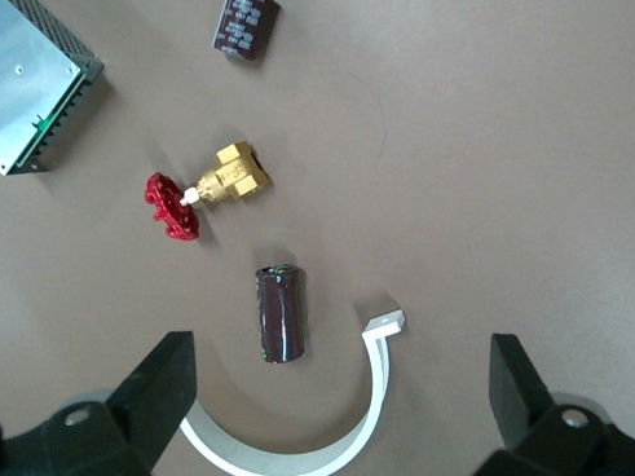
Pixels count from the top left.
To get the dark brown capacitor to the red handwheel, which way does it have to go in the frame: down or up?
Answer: up
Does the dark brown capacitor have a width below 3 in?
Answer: Yes.
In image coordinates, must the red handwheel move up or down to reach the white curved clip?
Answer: down
